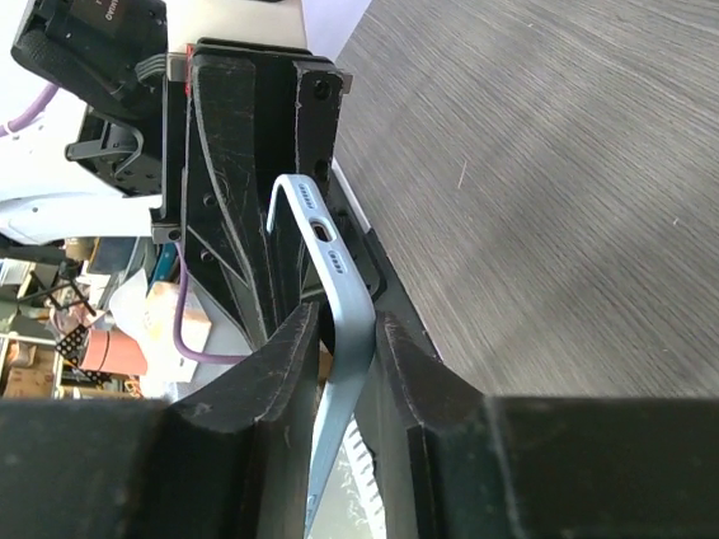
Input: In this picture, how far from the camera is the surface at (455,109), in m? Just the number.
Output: 0.424
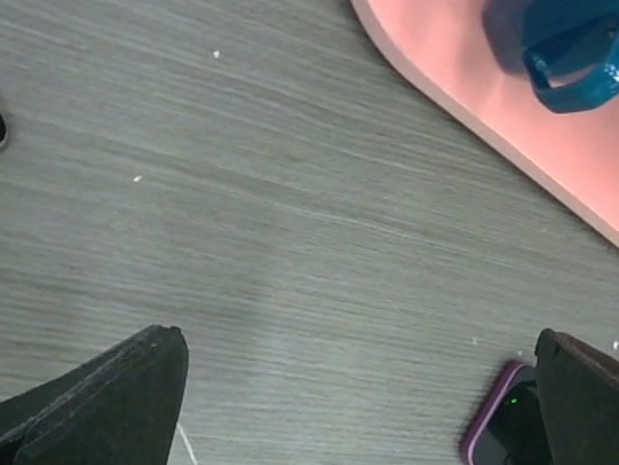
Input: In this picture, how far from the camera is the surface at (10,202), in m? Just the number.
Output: 0.280
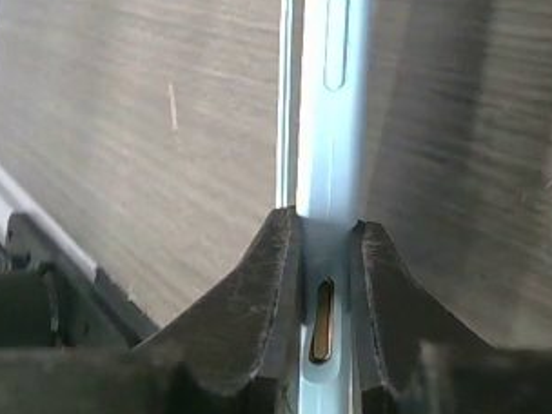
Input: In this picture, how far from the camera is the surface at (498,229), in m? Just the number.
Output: 0.184
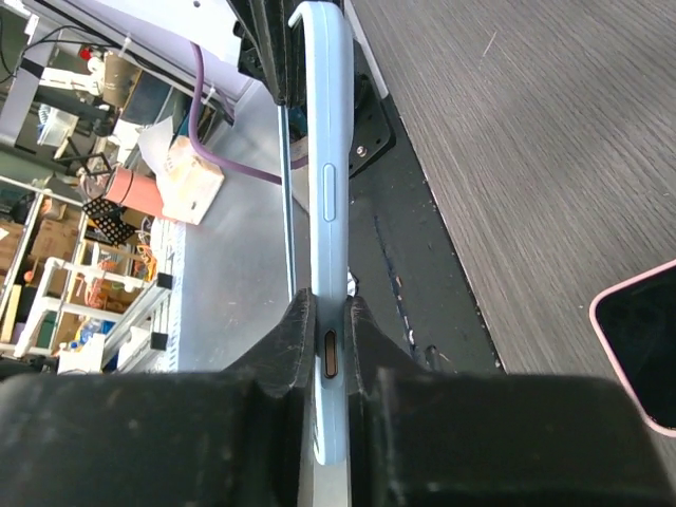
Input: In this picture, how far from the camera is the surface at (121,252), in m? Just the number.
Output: 2.950
